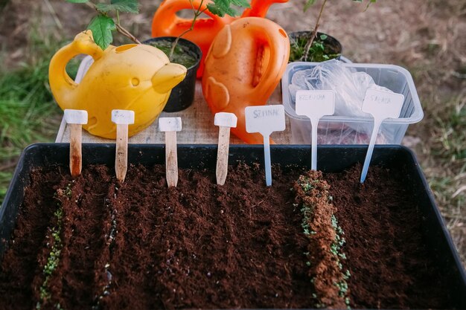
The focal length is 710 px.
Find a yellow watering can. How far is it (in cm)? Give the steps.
Pixel: (115, 82)
Edge pixels: (48, 79), (182, 79)
Size in the image = 182 - 48 = 134 px
Actual size ~ 17.6 cm
Distance = focal length * actual size / size in the image = 710 * 17.6 / 134 = 93.3 cm
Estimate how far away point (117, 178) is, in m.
0.895
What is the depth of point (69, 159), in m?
0.904
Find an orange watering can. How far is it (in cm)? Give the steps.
Pixel: (244, 69)
Edge pixels: (232, 131), (262, 18)
Size in the image = sqrt((262 - 232)**2 + (131 - 18)**2) = 117 px
Actual size ~ 16.0 cm
Distance = focal length * actual size / size in the image = 710 * 16.0 / 117 = 97.1 cm
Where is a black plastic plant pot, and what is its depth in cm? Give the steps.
Pixel: (189, 82)
Edge pixels: (180, 38), (183, 109)
Size in the image = sqrt((183 - 180)**2 + (109 - 38)**2) = 71 px
Actual size ~ 10.4 cm
Distance = focal length * actual size / size in the image = 710 * 10.4 / 71 = 104.0 cm
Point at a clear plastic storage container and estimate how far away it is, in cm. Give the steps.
Pixel: (353, 123)
Edge pixels: (289, 116), (420, 102)
Size in the image = sqrt((420 - 289)**2 + (116 - 102)**2) = 132 px
Actual size ~ 17.9 cm
Distance = focal length * actual size / size in the image = 710 * 17.9 / 132 = 96.3 cm
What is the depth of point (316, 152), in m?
0.901
